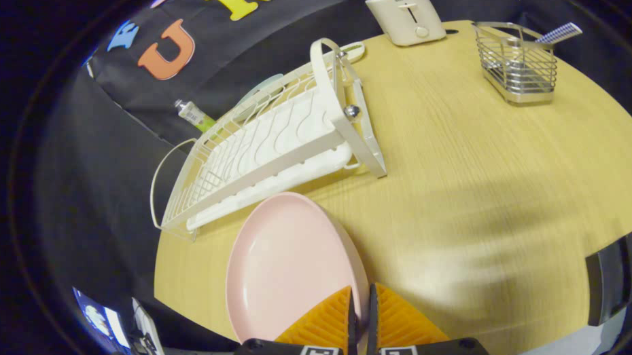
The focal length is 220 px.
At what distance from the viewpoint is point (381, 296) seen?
0.349ft

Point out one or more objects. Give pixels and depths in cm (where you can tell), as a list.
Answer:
- white wire dish rack (278,142)
- white toaster (406,15)
- pale pink plate (288,265): 19.9 cm
- metal wire basket (517,63)
- small tube (193,115): 58.3 cm
- wooden table (501,176): 13.2 cm

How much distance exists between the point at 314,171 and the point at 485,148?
0.556 feet

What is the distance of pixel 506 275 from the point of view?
8.8 cm

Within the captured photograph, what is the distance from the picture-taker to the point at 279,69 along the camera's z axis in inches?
28.97

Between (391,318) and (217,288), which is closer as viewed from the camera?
(391,318)

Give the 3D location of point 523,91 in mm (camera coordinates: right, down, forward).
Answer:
(198, -116, 128)

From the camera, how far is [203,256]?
0.330 m

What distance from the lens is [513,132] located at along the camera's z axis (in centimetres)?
14.4

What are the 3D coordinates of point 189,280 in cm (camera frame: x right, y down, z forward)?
(-26.6, 21.1, 32.8)

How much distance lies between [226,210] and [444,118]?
315 millimetres

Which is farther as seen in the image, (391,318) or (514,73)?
(514,73)

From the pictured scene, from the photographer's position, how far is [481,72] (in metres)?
0.210

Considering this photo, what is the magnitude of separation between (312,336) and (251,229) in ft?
0.603

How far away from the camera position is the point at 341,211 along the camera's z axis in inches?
8.30

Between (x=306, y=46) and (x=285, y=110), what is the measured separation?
43.5 centimetres

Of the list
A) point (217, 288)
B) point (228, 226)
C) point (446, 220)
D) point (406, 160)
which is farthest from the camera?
point (228, 226)

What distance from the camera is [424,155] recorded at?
19.3 centimetres
